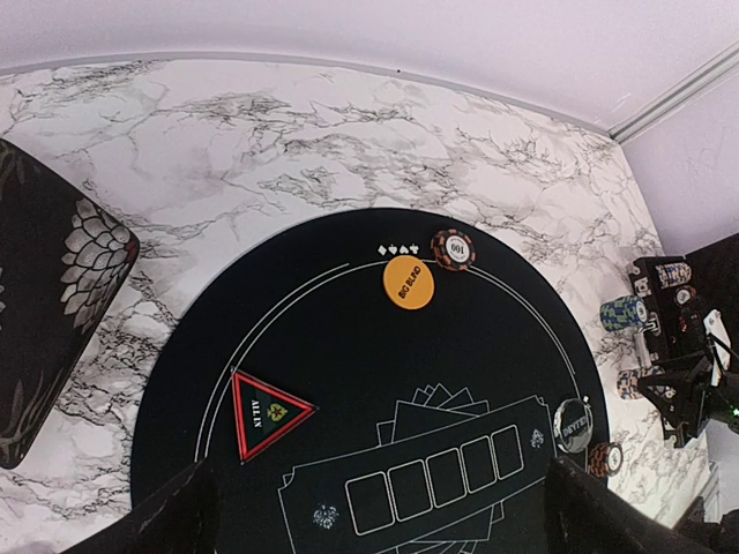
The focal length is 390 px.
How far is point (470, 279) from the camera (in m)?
0.369
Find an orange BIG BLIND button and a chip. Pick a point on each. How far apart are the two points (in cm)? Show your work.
Orange BIG BLIND button: pixel (407, 277), depth: about 33.8 cm
Chip: pixel (453, 248), depth: about 35.5 cm
Gap in the image plane: about 5.2 cm
Depth gap = 35.5 - 33.8 = 1.7 cm
Straight-line distance = sqrt(gap in the image plane^2 + depth gap^2) = sqrt(5.2^2 + 1.7^2) = 5.5 cm
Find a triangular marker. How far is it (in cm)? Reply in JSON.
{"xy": [268, 412], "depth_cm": 25.8}
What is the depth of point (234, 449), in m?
0.241
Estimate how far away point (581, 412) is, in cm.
37.4
